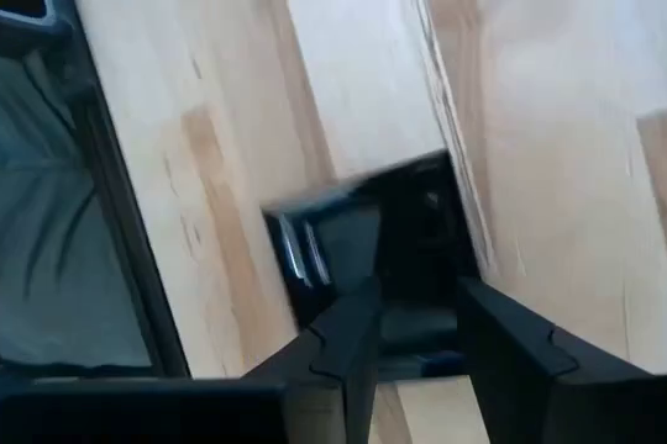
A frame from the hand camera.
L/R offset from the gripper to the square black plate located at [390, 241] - 0.4 inches left
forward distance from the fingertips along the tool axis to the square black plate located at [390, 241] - 1.0 inches
